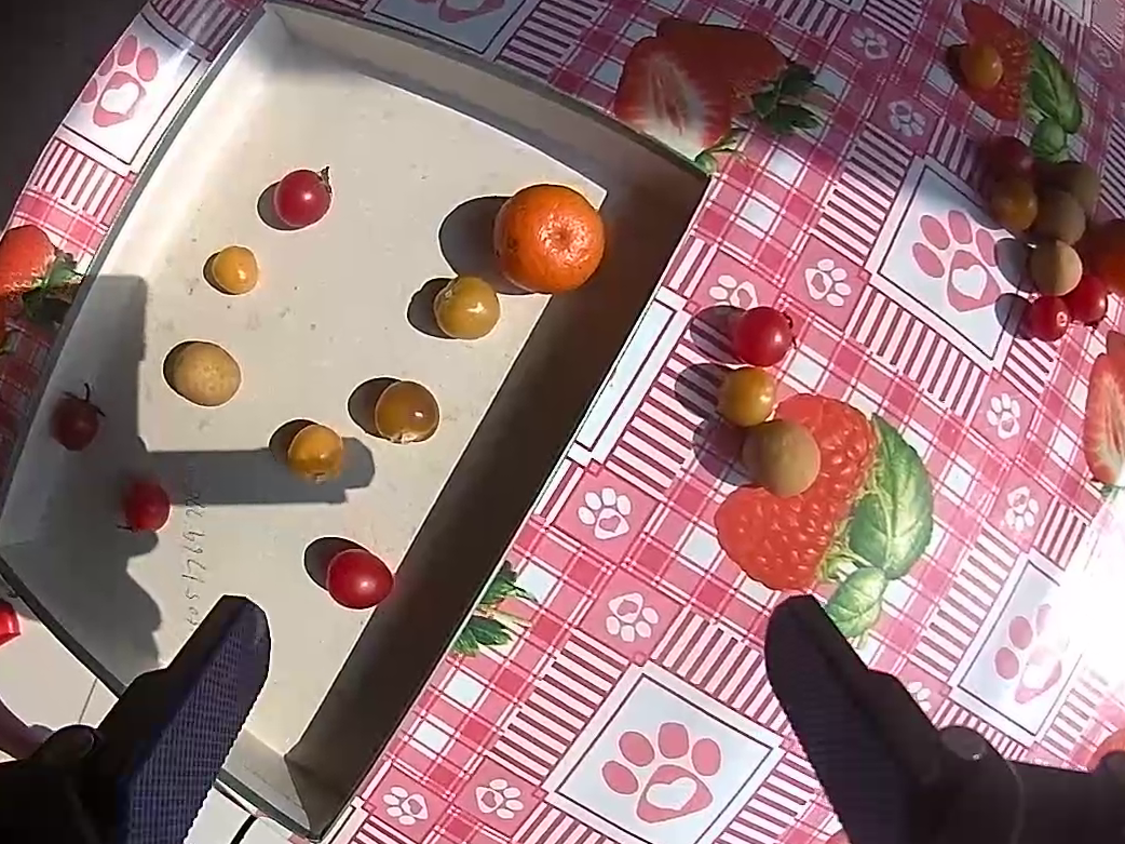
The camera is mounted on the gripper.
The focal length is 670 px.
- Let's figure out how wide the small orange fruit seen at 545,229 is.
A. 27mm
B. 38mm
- B.
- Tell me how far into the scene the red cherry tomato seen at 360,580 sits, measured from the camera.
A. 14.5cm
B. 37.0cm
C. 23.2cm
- C.
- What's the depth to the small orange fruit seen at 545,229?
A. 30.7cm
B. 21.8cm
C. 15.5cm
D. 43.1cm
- B.
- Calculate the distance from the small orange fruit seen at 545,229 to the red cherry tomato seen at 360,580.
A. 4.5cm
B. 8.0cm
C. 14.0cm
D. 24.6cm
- C.
